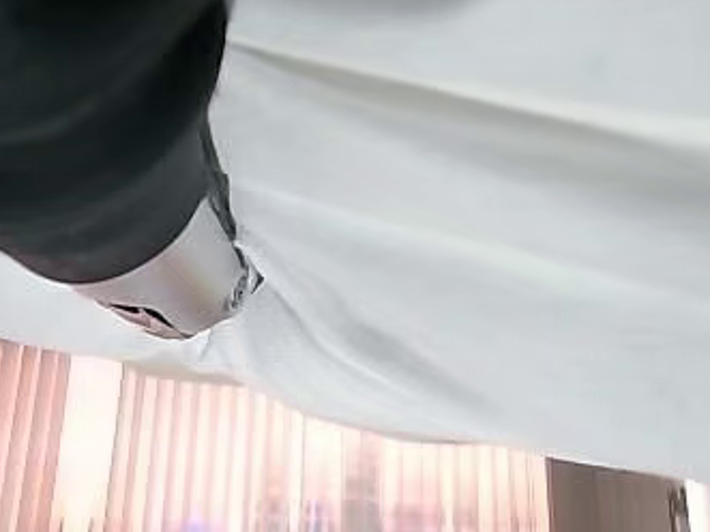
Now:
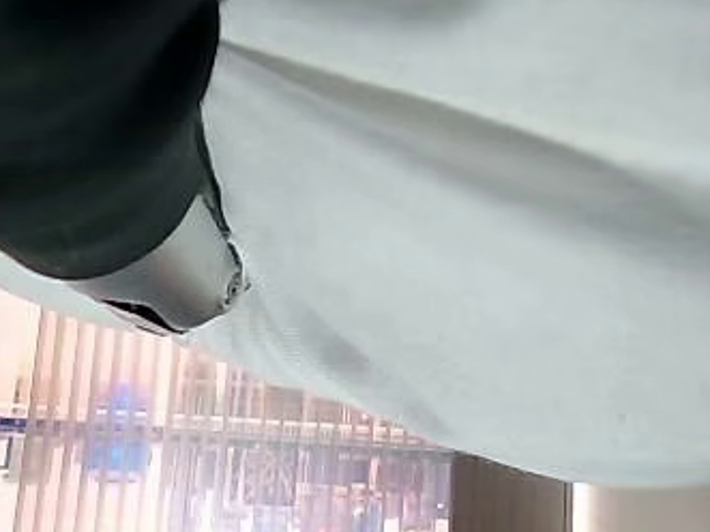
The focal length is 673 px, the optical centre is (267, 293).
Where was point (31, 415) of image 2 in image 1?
out of view
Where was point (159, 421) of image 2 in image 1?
out of view
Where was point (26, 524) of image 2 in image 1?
out of view
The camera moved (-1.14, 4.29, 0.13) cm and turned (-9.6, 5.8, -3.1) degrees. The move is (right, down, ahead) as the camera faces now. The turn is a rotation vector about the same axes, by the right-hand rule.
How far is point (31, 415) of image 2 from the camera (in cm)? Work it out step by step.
Same point in image 1: out of view, so can't triangulate
Estimated depth: about 197.0 cm
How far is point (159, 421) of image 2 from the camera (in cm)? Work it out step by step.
Same point in image 1: out of view, so can't triangulate
Estimated depth: about 201.9 cm
